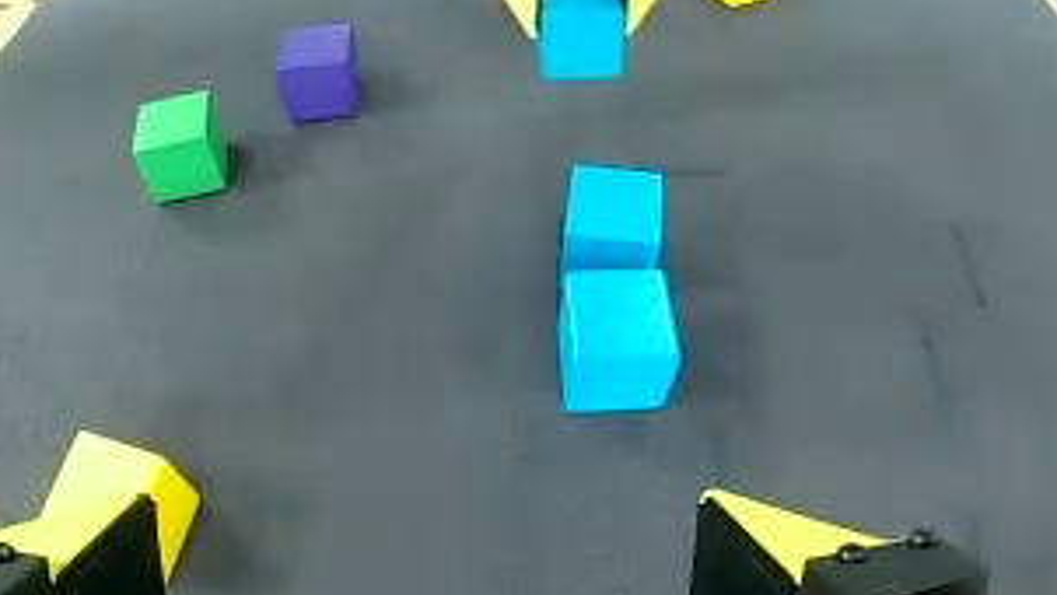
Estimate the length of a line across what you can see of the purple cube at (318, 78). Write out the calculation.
True size: about 4.1 cm
Edge pixels: (313, 24), (322, 119)
Apparent size = sqrt((322 - 313)^2 + (119 - 24)^2) = 95 px
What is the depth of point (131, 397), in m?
0.22
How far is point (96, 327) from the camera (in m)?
0.24
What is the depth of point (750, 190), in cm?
26.7
